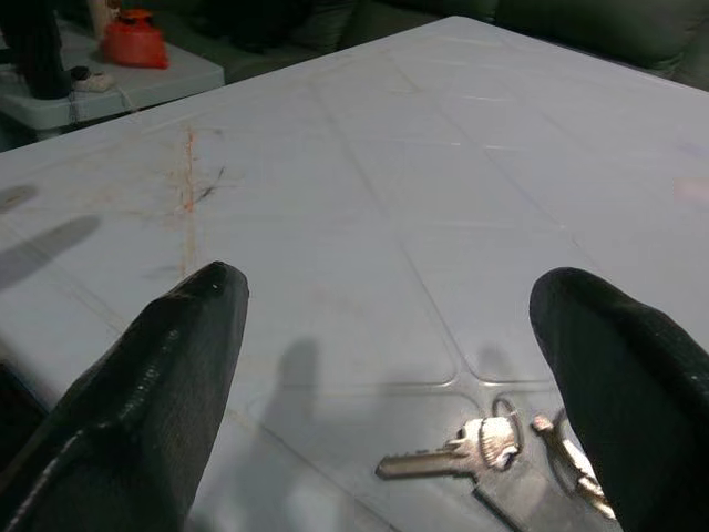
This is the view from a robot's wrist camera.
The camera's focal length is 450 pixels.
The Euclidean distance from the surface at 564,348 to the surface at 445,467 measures 7.6 centimetres.
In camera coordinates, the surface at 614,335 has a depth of 7.3 centimetres.
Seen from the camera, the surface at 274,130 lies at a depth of 32.0 centimetres.
